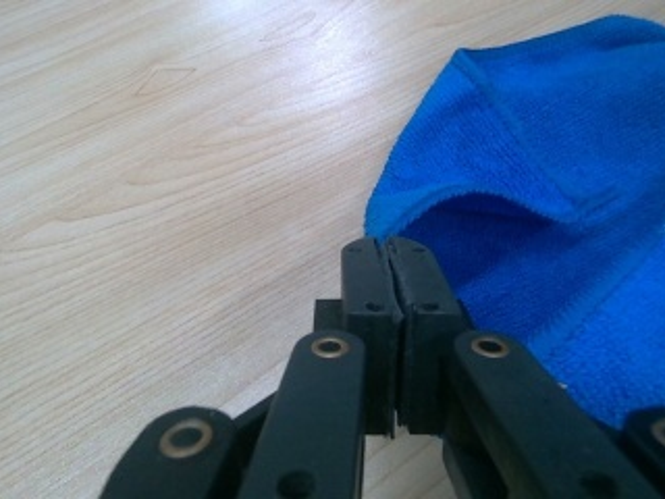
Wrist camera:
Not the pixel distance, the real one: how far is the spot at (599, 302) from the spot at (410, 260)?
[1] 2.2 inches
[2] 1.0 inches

[1] 2.2 inches

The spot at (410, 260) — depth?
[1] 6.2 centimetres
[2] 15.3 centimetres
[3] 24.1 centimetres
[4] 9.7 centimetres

[4] 9.7 centimetres

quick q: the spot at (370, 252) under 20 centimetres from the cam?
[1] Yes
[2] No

[1] Yes

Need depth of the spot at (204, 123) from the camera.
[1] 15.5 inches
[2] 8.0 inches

[2] 8.0 inches

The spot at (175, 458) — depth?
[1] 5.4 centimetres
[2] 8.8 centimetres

[1] 5.4 centimetres

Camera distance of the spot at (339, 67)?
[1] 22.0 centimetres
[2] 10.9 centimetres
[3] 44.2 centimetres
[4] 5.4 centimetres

[1] 22.0 centimetres

